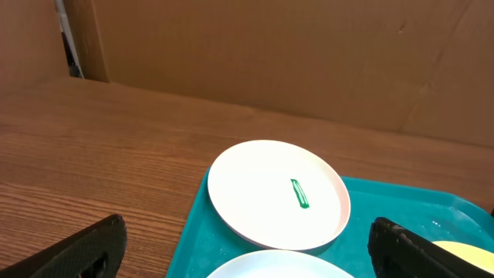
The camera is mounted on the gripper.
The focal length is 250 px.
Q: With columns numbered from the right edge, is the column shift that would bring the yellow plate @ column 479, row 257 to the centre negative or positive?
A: positive
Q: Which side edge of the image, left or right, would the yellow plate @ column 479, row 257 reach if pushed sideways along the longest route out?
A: left
